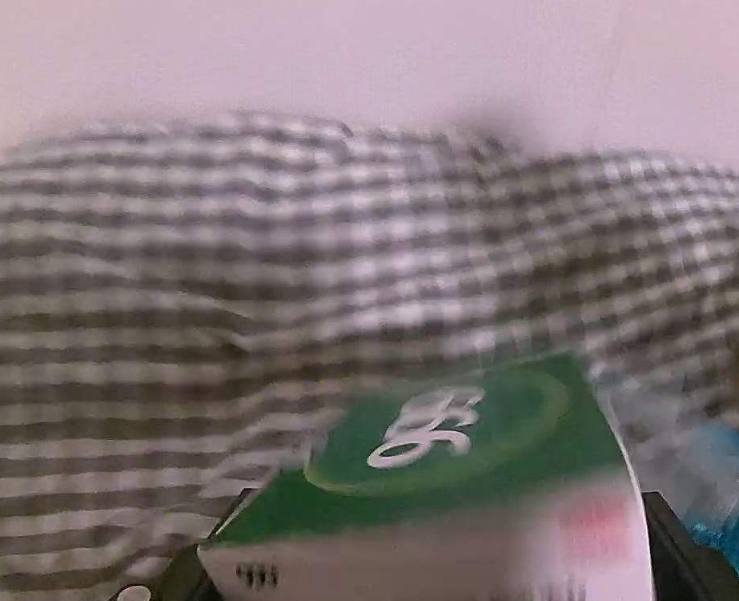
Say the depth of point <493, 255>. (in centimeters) Estimated at 26.9 cm.
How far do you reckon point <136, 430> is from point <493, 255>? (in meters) It's about 0.205 m.
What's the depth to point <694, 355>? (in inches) That's 9.4 in.
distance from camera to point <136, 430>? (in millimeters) I'd say 205 mm.
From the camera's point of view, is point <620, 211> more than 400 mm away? No.
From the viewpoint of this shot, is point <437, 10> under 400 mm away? Yes.
